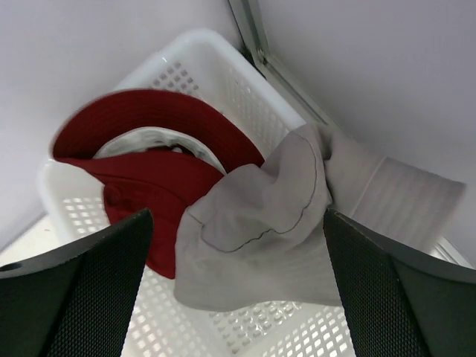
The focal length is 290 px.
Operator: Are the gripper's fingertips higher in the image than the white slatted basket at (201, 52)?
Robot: No.
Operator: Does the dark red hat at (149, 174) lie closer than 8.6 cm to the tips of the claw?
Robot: No.
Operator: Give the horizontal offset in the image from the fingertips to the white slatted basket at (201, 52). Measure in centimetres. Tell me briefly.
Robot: About 4.4 cm left.
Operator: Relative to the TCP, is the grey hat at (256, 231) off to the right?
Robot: Yes.
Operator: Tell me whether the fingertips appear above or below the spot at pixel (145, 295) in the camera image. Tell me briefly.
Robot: The fingertips appear above the spot at pixel (145, 295) in the camera image.
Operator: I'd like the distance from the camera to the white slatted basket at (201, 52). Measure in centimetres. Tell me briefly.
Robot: Roughly 32.5 cm.
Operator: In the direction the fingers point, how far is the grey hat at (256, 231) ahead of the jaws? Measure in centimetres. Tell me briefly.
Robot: I'd say 4.0 cm.
